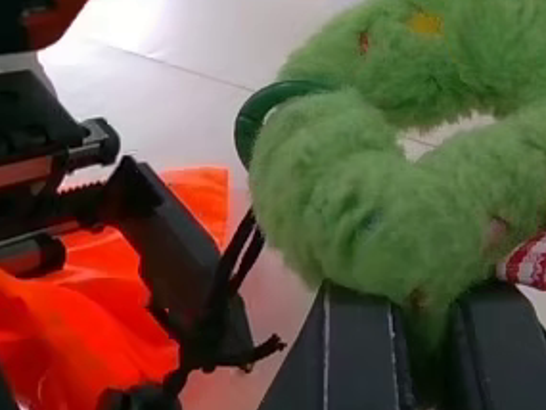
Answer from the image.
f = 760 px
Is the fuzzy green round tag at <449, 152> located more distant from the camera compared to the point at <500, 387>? Yes
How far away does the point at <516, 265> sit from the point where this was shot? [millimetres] 82 millimetres.
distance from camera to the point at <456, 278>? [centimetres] The depth is 8.0 centimetres.
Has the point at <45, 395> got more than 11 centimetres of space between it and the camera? Yes
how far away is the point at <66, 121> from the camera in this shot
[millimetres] Its depth is about 215 millimetres.
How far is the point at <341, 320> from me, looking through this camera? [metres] It's roughly 0.077 metres from the lens.
